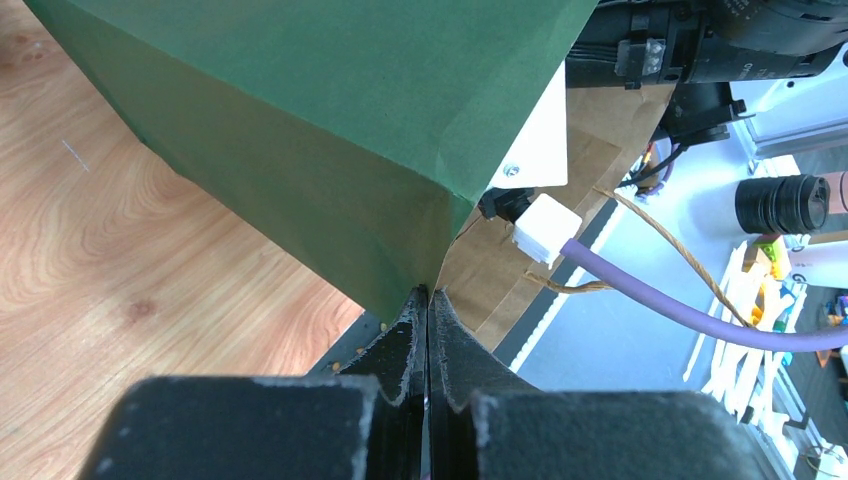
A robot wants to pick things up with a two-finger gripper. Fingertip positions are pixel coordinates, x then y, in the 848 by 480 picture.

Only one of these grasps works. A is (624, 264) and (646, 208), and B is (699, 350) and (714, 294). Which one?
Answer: A

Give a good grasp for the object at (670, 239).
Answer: [[661, 279], [671, 248]]

